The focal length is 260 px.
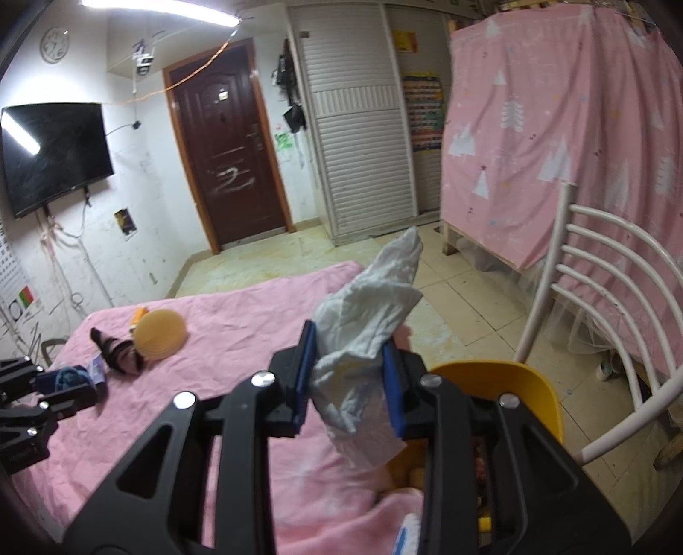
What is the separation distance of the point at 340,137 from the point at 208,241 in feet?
5.488

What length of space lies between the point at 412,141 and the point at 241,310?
206.0cm

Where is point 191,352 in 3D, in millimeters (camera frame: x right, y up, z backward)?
(-179, -96, -254)

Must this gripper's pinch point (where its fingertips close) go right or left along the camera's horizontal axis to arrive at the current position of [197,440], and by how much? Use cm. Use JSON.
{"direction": "left", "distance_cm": 4.4}

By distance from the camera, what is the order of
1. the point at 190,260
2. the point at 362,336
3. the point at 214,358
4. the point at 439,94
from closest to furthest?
the point at 362,336
the point at 214,358
the point at 439,94
the point at 190,260

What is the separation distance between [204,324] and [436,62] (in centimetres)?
244.4

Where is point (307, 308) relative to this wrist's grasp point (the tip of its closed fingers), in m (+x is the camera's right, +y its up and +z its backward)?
(-0.041, -0.005, -0.147)

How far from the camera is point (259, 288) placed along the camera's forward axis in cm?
33.6

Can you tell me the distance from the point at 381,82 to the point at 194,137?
175.5 centimetres

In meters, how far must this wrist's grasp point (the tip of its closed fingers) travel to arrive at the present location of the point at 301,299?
0.172

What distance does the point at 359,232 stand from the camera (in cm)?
213.8

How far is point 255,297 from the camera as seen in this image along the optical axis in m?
0.321

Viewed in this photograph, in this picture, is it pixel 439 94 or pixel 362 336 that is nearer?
pixel 362 336

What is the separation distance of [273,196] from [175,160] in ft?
3.546

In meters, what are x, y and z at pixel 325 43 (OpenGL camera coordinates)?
(-0.144, 1.624, -1.366)

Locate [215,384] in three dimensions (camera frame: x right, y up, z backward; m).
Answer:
(-0.125, -0.110, -0.212)

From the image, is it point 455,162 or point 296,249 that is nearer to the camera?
point 455,162

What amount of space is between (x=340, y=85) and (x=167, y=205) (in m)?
1.948

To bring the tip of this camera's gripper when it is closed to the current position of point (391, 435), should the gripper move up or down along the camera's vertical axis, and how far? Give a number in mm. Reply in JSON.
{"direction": "down", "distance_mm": 31}

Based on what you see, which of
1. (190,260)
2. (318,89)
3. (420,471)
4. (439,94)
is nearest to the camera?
(420,471)

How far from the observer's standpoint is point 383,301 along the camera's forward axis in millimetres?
112

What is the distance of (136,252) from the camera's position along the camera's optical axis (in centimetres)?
148.0

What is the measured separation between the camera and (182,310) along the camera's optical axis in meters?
0.325

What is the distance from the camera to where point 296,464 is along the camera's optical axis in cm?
13.8

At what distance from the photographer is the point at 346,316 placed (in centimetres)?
11.1

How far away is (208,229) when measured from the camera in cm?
236.8
